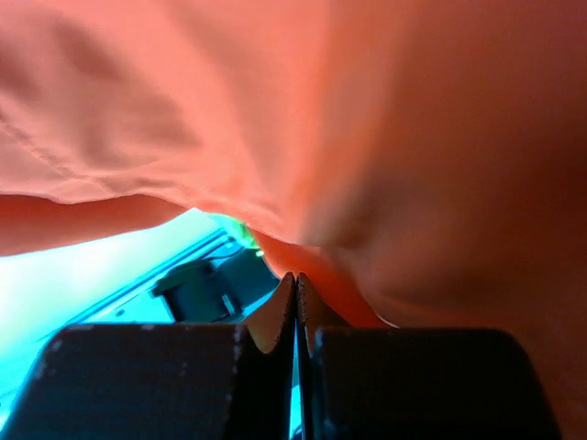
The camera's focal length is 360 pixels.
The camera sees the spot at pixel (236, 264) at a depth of 17in.
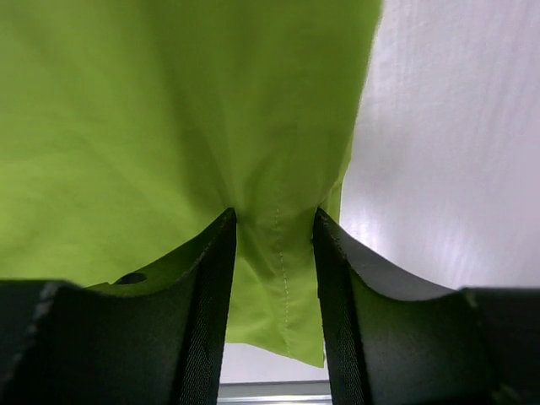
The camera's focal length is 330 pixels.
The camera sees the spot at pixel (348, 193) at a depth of 6in.
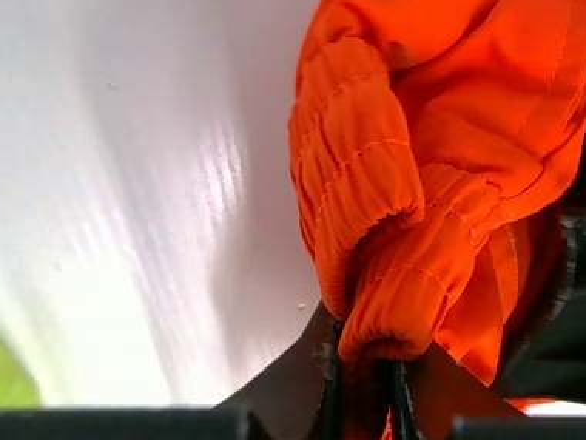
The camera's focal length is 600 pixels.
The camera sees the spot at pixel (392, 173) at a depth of 5in.
